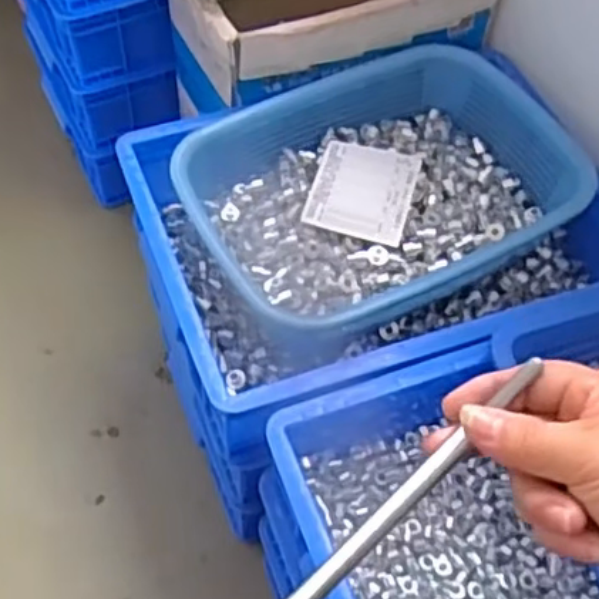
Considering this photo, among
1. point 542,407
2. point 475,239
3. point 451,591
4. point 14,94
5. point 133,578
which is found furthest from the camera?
point 14,94

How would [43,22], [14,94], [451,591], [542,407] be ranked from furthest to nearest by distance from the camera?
[14,94] > [43,22] > [451,591] > [542,407]

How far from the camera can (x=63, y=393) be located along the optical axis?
965 millimetres

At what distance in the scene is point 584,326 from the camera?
664 millimetres

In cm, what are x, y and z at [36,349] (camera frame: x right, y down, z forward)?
(-32.1, 6.1, 100.0)

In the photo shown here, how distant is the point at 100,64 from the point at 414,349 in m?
0.53

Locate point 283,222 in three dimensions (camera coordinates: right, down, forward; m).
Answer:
(-0.014, -0.070, 0.759)

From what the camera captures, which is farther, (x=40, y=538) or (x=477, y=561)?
(x=40, y=538)

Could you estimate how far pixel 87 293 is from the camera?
105.2cm

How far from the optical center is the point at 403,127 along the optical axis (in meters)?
0.85

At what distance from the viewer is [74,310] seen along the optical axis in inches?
40.79

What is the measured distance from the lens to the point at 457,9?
32.43 inches

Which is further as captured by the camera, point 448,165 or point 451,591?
point 448,165

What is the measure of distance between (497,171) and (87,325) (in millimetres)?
523

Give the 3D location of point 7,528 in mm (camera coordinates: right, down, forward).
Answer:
(-309, 243, 873)

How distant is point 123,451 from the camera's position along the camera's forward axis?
3.049ft

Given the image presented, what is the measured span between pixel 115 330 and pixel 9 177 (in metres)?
0.31

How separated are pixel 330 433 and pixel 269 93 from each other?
1.095ft

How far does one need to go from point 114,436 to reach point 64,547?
0.13m

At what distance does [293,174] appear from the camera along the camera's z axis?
31.44 inches

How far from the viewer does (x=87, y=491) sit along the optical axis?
0.90 m

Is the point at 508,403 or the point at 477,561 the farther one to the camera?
the point at 477,561

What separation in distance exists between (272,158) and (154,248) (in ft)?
0.55
